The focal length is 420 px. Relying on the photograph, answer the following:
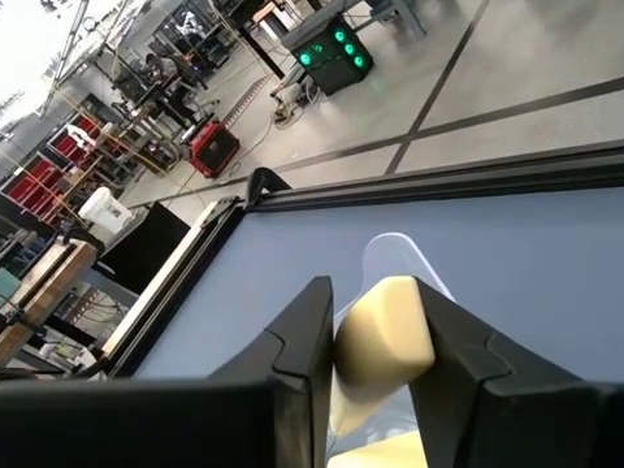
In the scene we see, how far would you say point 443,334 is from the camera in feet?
0.240

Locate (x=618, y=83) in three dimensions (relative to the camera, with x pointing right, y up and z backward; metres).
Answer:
(1.084, 0.532, -1.432)

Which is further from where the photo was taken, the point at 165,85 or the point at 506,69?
the point at 165,85

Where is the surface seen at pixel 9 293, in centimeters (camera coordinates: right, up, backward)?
(-155.1, -30.4, -219.3)

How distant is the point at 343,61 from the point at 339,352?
3426 millimetres

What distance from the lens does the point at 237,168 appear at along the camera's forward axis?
4003mm

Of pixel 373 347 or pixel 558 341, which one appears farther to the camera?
pixel 558 341

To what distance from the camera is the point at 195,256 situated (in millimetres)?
599

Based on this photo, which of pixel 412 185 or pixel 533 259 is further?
pixel 412 185

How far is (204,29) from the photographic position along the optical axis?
5.300 metres

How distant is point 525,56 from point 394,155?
76.5 cm

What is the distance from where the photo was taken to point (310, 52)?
11.002 feet

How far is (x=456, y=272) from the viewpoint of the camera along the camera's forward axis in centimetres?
27.8

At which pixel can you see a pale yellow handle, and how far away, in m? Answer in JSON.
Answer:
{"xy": [384, 330], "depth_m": 0.080}

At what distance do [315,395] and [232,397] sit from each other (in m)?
0.036

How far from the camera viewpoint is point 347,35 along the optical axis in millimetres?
3192

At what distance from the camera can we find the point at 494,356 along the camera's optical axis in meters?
0.064

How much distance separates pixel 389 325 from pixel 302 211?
42.6 centimetres
